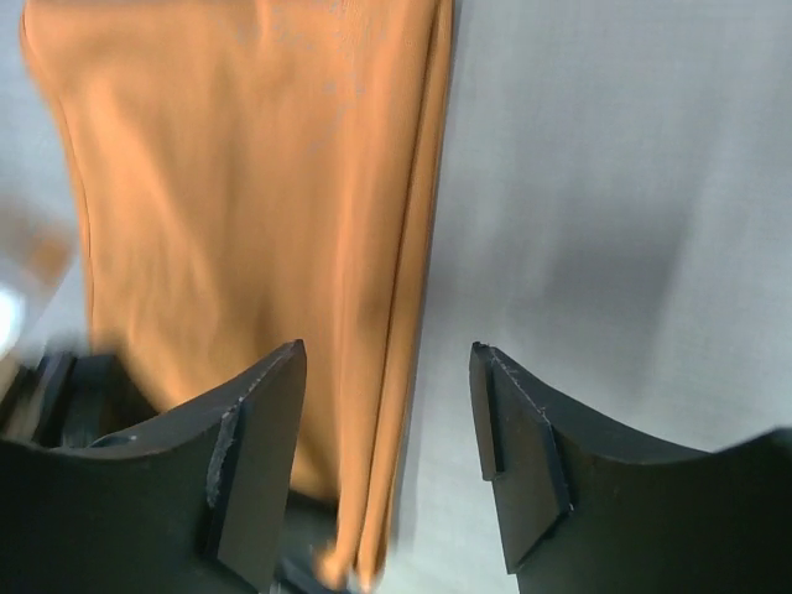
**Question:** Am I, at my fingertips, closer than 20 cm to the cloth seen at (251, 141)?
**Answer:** Yes.

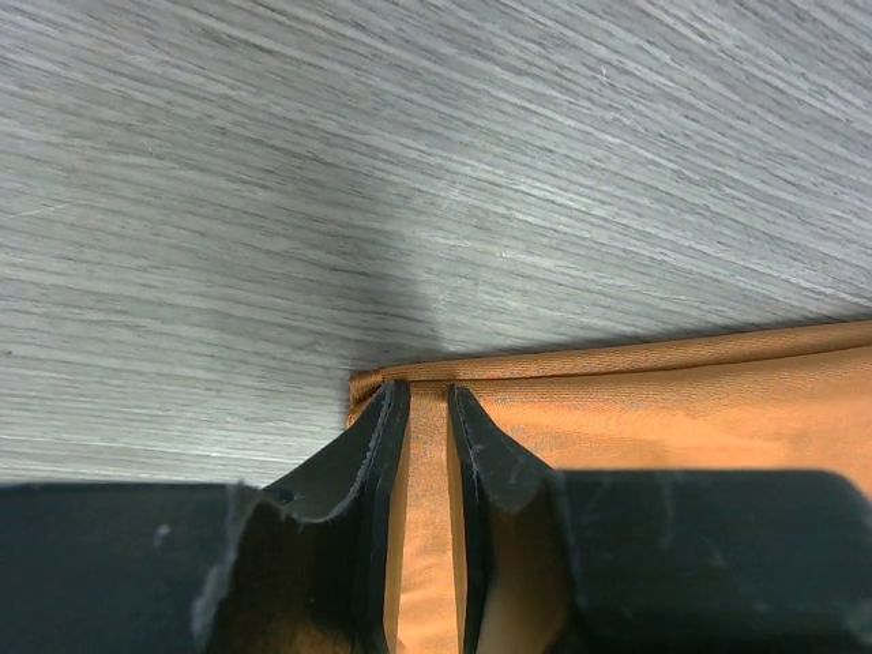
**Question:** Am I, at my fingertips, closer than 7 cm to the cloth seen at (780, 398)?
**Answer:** No.

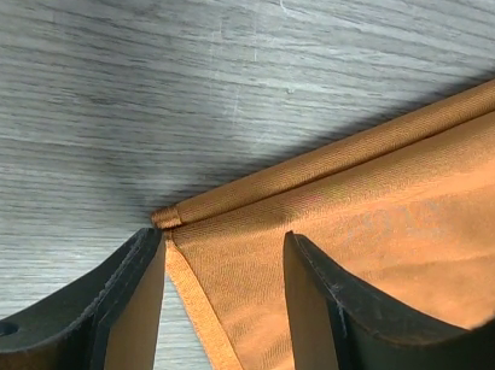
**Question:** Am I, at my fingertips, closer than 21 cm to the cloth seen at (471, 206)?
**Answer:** Yes.

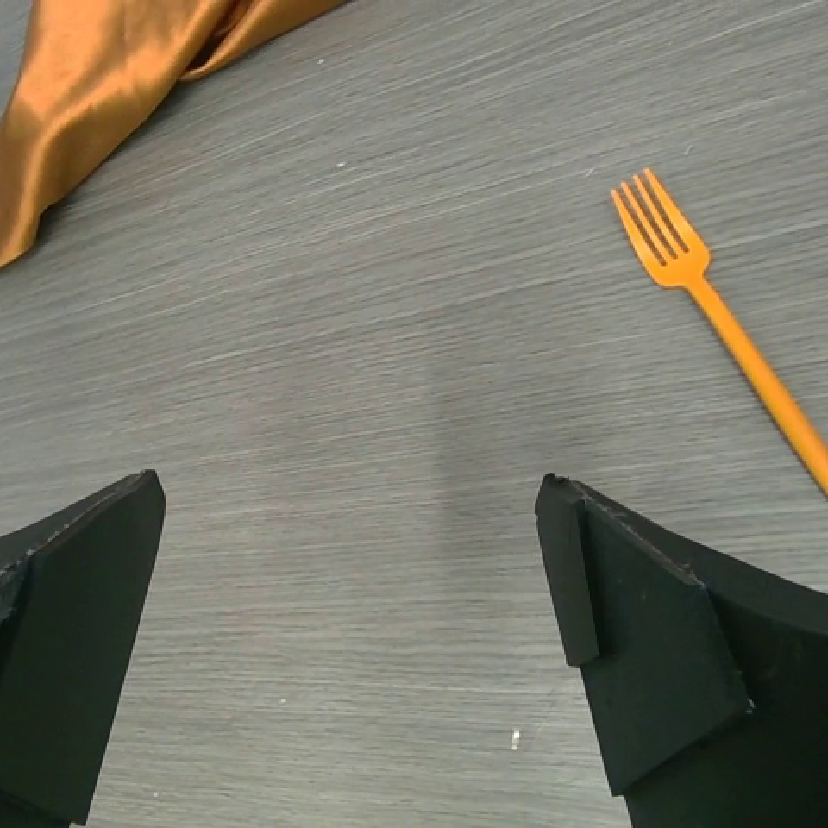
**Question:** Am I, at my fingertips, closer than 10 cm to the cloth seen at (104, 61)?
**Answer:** No.

